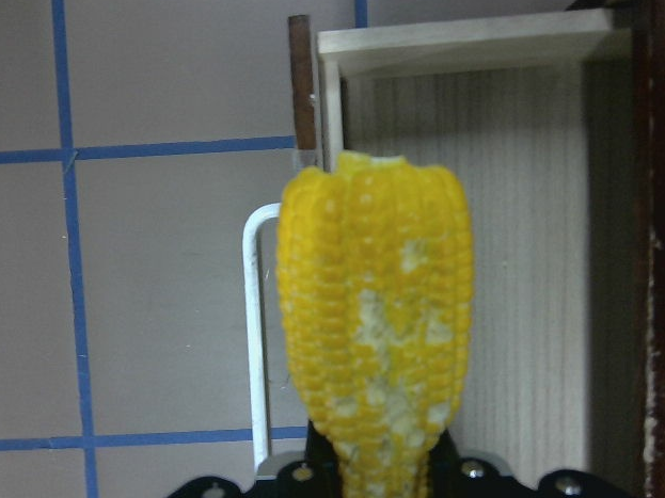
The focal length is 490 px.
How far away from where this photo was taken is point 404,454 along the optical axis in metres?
0.120

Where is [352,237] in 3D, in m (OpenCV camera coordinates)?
(0.005, -0.003, 0.113)

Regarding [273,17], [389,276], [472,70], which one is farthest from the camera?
[273,17]

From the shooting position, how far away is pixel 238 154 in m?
0.398

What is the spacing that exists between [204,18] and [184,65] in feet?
0.131

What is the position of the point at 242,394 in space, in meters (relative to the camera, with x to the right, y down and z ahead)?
(-0.074, 0.120, 0.409)

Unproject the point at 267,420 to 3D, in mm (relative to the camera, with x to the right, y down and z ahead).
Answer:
(-35, 92, 265)

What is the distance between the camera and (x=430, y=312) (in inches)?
4.58

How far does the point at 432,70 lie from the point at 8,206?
348 millimetres

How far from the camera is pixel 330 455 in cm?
12.4

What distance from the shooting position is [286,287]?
0.407 ft

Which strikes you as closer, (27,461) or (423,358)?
(423,358)

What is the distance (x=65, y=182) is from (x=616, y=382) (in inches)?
16.41

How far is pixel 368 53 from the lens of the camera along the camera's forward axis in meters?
0.232

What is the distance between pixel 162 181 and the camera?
39.9 cm

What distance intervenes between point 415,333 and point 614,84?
0.232 m

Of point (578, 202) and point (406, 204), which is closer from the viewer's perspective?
point (406, 204)

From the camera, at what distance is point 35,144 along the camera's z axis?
0.397m

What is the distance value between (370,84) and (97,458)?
0.370 m

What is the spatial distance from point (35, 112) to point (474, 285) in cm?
36.2

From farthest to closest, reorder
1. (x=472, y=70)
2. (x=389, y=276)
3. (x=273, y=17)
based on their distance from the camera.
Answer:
(x=273, y=17)
(x=472, y=70)
(x=389, y=276)

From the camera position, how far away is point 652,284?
0.192m

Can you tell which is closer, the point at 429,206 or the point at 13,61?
the point at 429,206
